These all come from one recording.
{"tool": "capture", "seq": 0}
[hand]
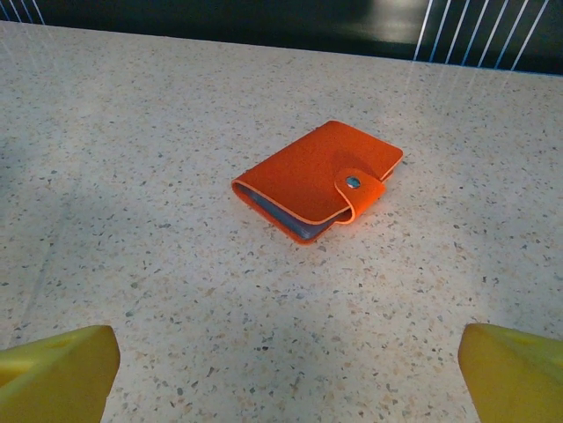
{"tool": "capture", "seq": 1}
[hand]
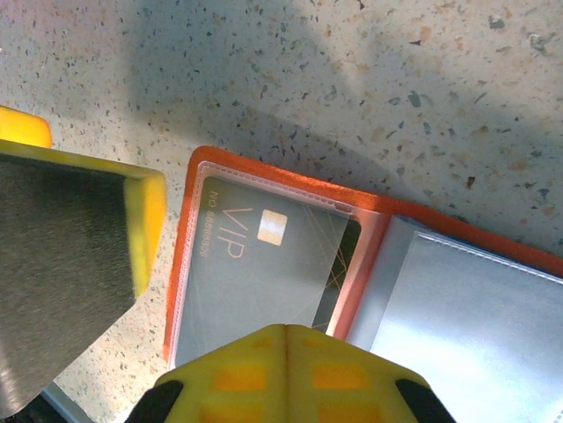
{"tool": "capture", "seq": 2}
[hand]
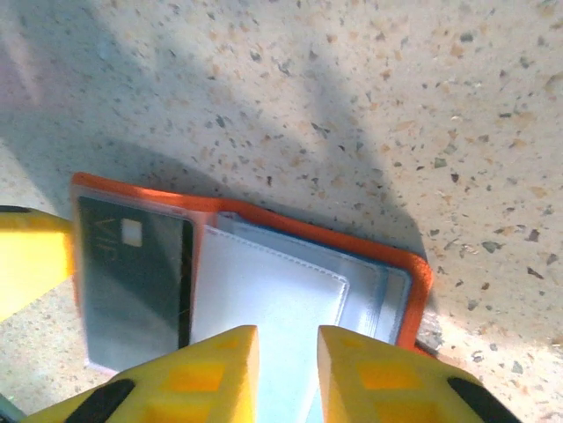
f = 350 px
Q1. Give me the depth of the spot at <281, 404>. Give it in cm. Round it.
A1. roughly 13 centimeters

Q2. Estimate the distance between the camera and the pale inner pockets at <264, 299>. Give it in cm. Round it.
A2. roughly 12 centimeters

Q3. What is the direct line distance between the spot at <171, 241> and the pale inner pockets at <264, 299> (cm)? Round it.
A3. roughly 4 centimeters

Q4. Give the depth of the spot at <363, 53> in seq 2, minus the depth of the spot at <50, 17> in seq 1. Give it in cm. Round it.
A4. -9 centimeters

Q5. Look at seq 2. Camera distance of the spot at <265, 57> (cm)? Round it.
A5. roughly 11 centimeters

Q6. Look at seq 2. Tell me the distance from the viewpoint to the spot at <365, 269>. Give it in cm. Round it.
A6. roughly 11 centimeters

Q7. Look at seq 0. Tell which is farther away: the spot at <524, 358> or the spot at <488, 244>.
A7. the spot at <488, 244>

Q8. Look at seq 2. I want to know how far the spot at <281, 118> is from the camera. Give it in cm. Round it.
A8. roughly 12 centimeters

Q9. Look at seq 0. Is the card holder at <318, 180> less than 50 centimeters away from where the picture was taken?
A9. yep

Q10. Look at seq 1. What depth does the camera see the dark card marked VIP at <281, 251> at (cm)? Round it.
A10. roughly 11 centimeters

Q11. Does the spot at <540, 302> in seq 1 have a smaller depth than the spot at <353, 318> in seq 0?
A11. yep

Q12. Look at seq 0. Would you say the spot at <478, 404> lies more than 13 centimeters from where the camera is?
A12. nope

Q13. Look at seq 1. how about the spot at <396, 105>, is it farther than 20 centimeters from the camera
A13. nope

